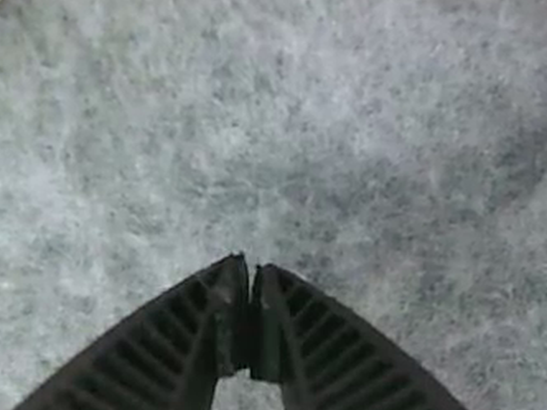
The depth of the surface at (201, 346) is 109 millimeters.
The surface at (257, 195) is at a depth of 134 millimeters.
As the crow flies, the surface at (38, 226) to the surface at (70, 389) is 41 millimeters.
